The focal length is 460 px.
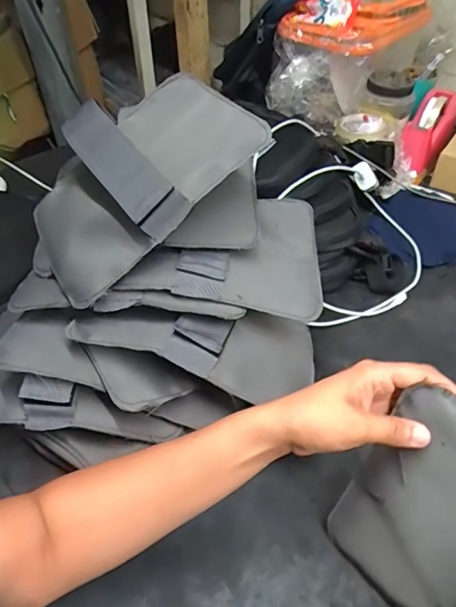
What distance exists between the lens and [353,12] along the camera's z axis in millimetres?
813

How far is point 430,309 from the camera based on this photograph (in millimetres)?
659

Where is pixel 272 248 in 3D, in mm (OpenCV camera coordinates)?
(54, -67, 550)

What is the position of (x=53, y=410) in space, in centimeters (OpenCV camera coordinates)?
(-17.3, 10.6, 45.3)

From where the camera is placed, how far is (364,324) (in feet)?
2.059

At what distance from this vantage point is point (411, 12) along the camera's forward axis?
33.87 inches

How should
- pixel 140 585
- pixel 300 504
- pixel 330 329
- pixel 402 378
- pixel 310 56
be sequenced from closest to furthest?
pixel 402 378, pixel 140 585, pixel 300 504, pixel 330 329, pixel 310 56

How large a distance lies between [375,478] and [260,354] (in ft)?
0.546

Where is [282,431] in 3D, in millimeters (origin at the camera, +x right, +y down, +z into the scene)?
(39, 92, 333)

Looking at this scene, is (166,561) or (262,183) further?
(262,183)

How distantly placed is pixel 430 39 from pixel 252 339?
937 mm

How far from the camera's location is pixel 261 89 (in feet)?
3.398

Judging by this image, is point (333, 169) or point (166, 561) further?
point (333, 169)

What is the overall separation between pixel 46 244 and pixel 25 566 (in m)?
0.339

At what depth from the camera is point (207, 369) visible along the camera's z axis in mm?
441

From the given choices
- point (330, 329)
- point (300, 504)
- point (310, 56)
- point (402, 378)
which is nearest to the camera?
point (402, 378)

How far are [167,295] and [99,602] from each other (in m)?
0.279

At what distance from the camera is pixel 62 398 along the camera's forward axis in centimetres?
45.1

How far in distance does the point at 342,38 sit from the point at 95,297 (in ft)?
2.210

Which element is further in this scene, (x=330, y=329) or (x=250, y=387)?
(x=330, y=329)

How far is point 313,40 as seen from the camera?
0.850m

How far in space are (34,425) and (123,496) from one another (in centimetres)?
16.3

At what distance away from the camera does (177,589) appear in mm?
420
